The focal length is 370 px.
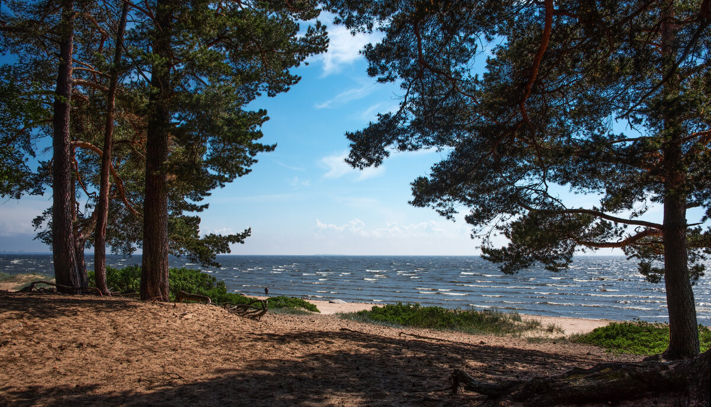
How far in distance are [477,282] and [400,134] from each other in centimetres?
4952

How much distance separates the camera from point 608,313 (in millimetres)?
27781

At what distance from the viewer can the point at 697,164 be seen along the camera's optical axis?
7125mm

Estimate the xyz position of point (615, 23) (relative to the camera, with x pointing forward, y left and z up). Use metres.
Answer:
(5.88, -4.16, 2.87)

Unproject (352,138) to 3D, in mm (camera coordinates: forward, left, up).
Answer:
(8688, 77, 1523)

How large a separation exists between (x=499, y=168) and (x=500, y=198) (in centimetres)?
70

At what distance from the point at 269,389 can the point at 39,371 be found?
2.60 metres

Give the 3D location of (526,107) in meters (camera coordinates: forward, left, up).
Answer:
(7.69, -3.57, 2.00)

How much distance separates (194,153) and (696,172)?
33.2ft

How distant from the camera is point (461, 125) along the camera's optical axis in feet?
27.0

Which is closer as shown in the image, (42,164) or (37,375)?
(37,375)

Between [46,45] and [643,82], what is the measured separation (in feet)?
48.2

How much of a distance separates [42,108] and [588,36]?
11.7 metres

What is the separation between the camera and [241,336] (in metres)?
6.16

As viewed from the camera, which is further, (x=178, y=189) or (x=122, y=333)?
(x=178, y=189)

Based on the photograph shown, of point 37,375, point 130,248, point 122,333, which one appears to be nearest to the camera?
point 37,375

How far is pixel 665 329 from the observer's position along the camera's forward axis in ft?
39.8

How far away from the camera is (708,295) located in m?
38.4

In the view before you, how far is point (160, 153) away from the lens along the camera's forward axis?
7.97 meters

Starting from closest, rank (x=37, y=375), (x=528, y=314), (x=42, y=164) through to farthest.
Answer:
(x=37, y=375) → (x=42, y=164) → (x=528, y=314)

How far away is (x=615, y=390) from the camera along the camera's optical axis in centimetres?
262

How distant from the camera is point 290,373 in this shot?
450 centimetres

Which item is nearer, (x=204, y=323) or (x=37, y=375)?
(x=37, y=375)
